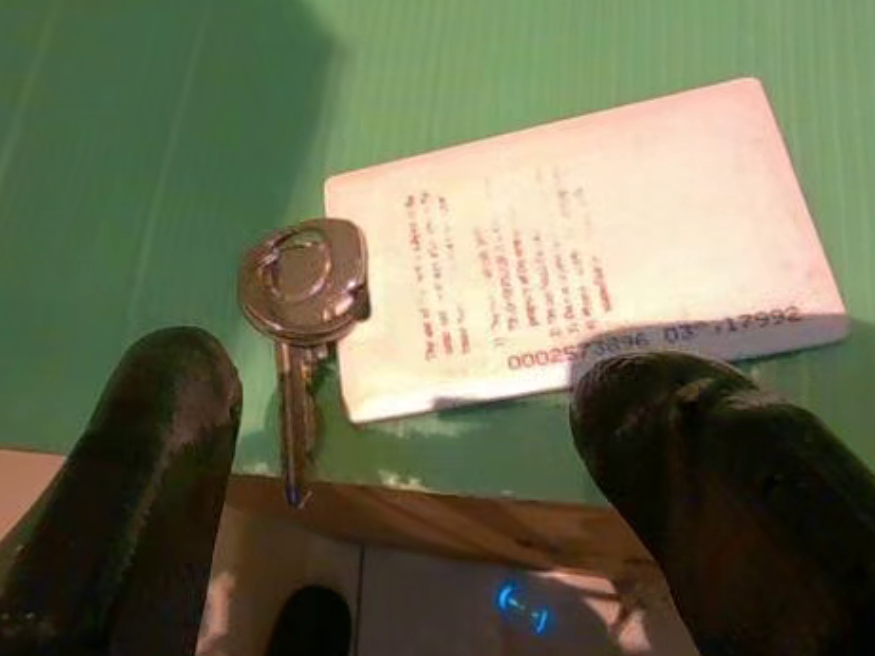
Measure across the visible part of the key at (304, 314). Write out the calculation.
Real size ≈ 4.8 cm
Endpoints: (300, 223), (311, 454)
Size in the image = √((311 − 300)² + (454 − 223)²) = 231 px
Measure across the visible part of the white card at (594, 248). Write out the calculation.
Real size ≈ 8.0 cm
Endpoints: (371, 293), (807, 206)
Size in the image = √((807 − 371)² + (293 − 206)²) = 445 px
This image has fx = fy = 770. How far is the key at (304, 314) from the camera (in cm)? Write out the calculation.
Distance from the camera = focal length × real size / size in the image = 770 × 4.8 / 231 = 16.0 cm
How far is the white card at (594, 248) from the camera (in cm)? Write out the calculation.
Distance from the camera = focal length × real size / size in the image = 770 × 8.0 / 445 = 13.8 cm
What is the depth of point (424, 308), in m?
0.14
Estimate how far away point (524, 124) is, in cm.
16.1
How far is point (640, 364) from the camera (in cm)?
9.4
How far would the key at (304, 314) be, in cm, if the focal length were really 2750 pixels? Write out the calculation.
Distance from the camera = focal length × real size / size in the image = 2750 × 4.8 / 231 = 57.1 cm
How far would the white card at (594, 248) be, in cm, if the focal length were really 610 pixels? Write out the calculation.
Distance from the camera = focal length × real size / size in the image = 610 × 8.0 / 445 = 11.0 cm
